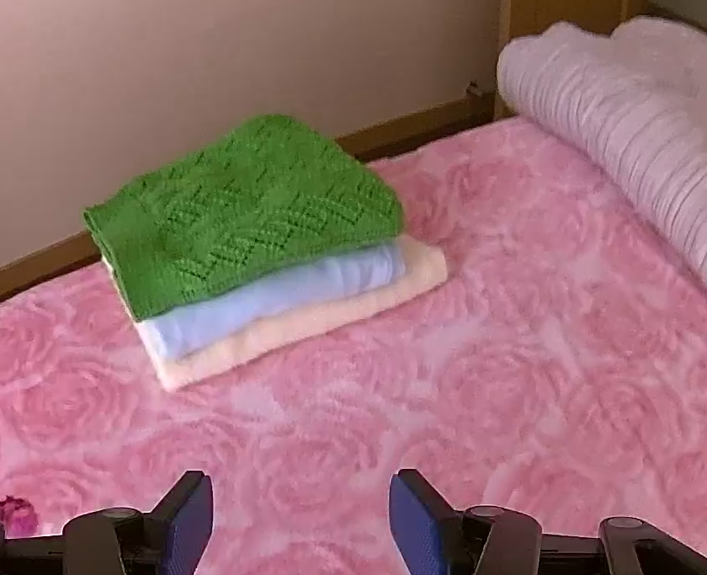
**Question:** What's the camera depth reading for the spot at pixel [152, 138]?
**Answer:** 152 cm

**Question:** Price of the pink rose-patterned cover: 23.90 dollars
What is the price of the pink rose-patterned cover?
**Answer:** 23.90 dollars

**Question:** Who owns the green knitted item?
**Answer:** The photo can't show that.

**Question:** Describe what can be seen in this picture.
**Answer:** A neat stack of folded fabric items, with a green knitted one on top, sits on a pink rose-patterned bed cover near a bulky pale bundle, with dark gripper fingers at the bottom edge.

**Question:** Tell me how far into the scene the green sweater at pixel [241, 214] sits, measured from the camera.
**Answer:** 58 cm

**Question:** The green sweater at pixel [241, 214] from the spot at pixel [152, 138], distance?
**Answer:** 106 cm

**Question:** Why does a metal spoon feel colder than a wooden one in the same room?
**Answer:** Metal conducts heat away from your hand faster than wood does.

